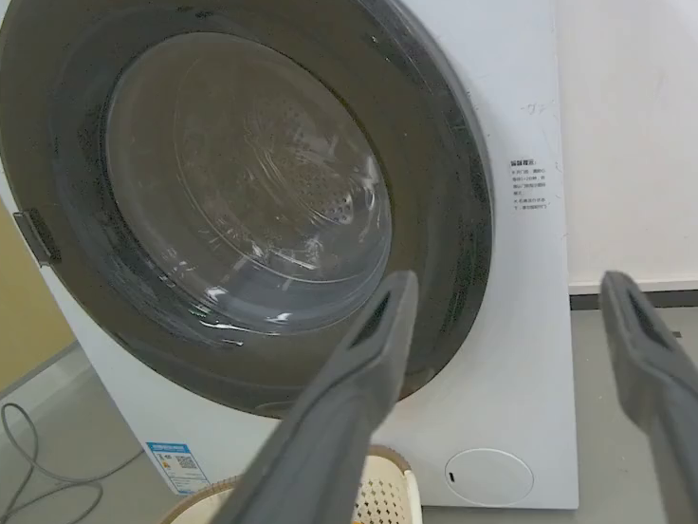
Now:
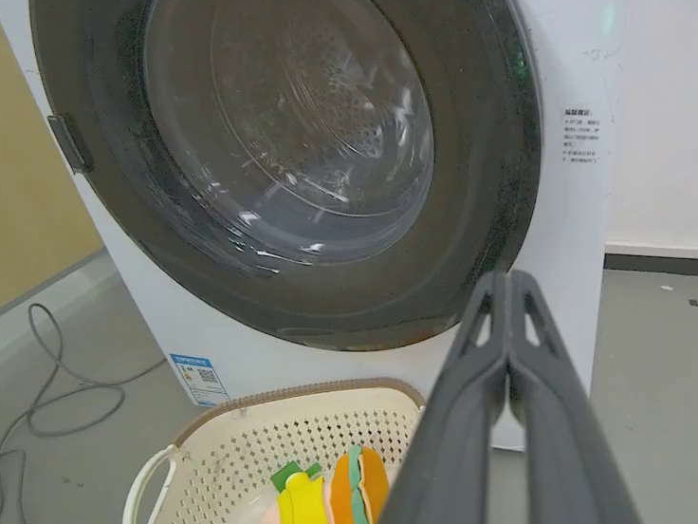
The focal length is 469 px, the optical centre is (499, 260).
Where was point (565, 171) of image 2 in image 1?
[518, 218]
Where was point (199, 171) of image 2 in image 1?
[165, 252]
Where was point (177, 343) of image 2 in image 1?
[153, 430]
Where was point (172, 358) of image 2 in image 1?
[149, 447]
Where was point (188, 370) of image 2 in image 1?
[166, 458]
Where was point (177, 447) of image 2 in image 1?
out of view
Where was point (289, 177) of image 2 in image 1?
[255, 250]
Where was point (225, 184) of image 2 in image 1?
[191, 262]
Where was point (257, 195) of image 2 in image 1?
[224, 269]
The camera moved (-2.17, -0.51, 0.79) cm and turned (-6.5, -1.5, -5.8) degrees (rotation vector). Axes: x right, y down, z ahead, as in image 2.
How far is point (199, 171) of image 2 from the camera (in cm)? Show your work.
Same point in image 1: (165, 252)
Lens distortion: small
With the camera's turn undone = (165, 252) rotated by (6.5, 1.5, 5.8) degrees = (184, 166)
Disparity in x = 184 − 199 = -15 px
Pixels from centre = 184 − 499 = -315 px
Depth = (focal length × move right − pixels from centre × move ahead) ÷ disparity = (469 × (-2.17) − (-315) × 0.79) ÷ (-15) = (-1017.73 − (-248.85)) ÷ (-15) = -768.88 ÷ (-15) = 51.3 cm
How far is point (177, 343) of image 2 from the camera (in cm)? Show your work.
Same point in image 1: (153, 430)
Lens distortion: too large to triangulate
Depth by eye ≈ 66.1 cm
